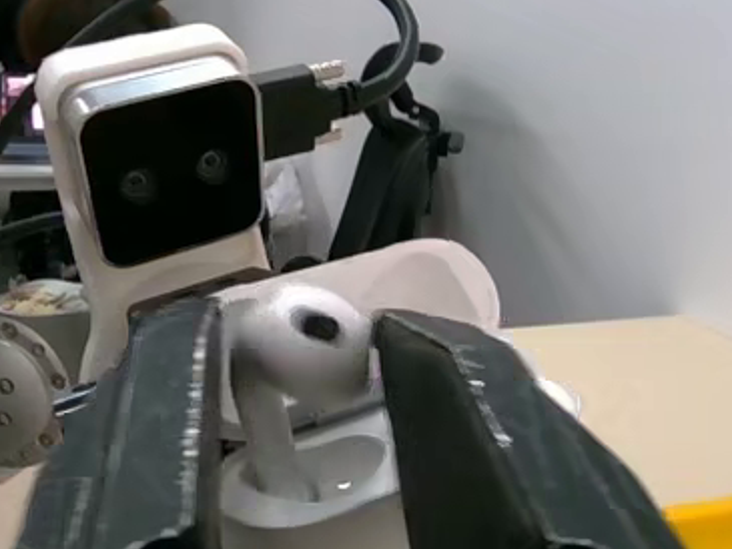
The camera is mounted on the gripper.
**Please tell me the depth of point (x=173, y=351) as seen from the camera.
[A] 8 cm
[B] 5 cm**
A

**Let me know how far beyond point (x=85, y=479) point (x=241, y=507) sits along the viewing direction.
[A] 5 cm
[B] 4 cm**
A

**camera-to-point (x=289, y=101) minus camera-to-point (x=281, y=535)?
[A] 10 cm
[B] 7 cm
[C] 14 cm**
B

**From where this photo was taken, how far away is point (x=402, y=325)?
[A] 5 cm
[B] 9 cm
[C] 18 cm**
B

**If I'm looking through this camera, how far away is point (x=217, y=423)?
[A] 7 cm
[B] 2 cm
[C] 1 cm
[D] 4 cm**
A

